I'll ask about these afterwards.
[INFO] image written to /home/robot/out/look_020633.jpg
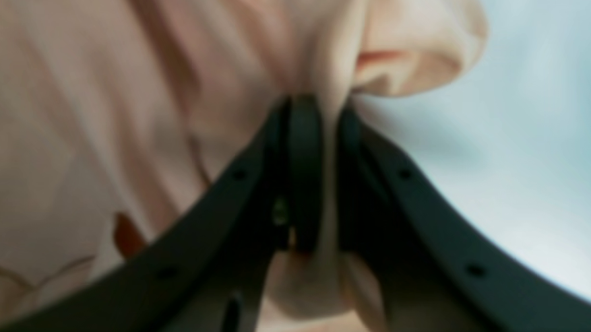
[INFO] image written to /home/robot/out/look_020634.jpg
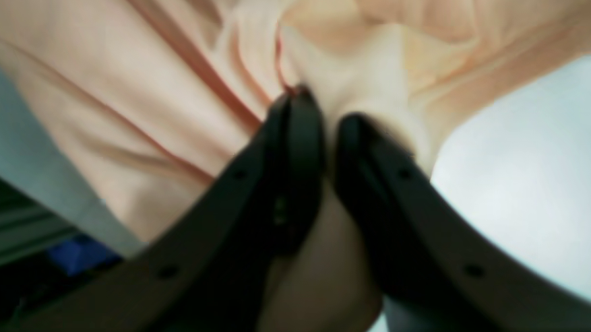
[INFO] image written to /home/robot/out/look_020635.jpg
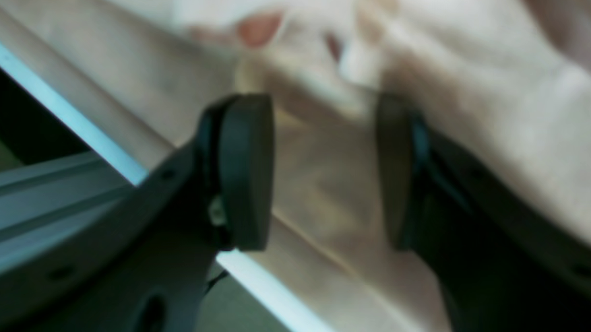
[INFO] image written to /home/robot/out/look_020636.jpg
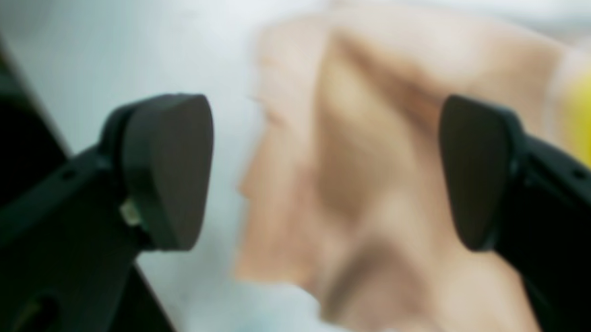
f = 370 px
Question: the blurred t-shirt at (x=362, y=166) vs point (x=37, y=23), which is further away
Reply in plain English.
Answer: Ranking the blurred t-shirt at (x=362, y=166) and point (x=37, y=23) by depth, the farther comes out as point (x=37, y=23).

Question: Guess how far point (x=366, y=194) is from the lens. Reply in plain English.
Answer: Point (x=366, y=194) sits 0.233 m from the camera.

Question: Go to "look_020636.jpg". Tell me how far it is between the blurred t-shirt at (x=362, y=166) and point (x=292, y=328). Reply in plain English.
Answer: The direct distance between the blurred t-shirt at (x=362, y=166) and point (x=292, y=328) works out to 0.116 m.

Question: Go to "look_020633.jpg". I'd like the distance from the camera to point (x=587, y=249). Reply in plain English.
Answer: The picture puts point (x=587, y=249) at a depth of 0.144 m.

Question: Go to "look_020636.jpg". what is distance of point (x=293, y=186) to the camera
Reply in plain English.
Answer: As far as I can tell, point (x=293, y=186) is 0.259 m from the camera.

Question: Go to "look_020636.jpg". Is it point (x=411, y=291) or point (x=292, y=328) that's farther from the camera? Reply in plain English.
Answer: For point (x=411, y=291) versus point (x=292, y=328), the deeper object is point (x=292, y=328).

